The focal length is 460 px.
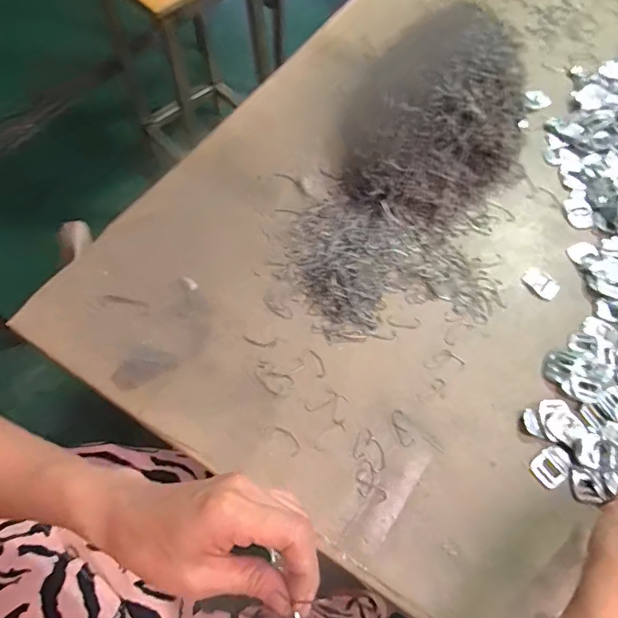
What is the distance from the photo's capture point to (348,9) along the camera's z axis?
69.6cm

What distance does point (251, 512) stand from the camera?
24.8 cm

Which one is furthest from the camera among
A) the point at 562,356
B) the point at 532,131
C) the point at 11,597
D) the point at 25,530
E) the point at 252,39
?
the point at 252,39

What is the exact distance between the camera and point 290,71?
0.634 m

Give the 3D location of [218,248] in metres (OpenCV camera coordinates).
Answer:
(-0.099, -0.066, 0.515)

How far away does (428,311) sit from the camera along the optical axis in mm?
496

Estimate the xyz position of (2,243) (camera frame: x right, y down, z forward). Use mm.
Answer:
(-912, -195, 1438)

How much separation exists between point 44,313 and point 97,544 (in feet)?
0.943

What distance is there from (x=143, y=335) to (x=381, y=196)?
0.303 metres

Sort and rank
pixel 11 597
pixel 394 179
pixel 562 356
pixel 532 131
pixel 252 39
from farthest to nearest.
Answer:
pixel 252 39, pixel 532 131, pixel 394 179, pixel 562 356, pixel 11 597

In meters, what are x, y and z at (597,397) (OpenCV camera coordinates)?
(0.292, 0.090, 0.449)

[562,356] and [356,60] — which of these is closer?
[562,356]

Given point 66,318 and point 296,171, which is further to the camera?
point 296,171

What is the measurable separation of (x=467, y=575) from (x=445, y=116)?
0.453 m

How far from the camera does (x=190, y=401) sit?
448 millimetres

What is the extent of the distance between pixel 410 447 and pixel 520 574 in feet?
0.463

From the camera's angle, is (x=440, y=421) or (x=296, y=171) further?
(x=296, y=171)

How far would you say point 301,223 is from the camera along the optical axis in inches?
21.04

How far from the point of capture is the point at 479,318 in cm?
49.4

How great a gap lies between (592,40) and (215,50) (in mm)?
1090

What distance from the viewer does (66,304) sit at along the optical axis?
0.483 meters

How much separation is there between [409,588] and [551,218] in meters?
0.449

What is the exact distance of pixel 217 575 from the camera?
0.253m
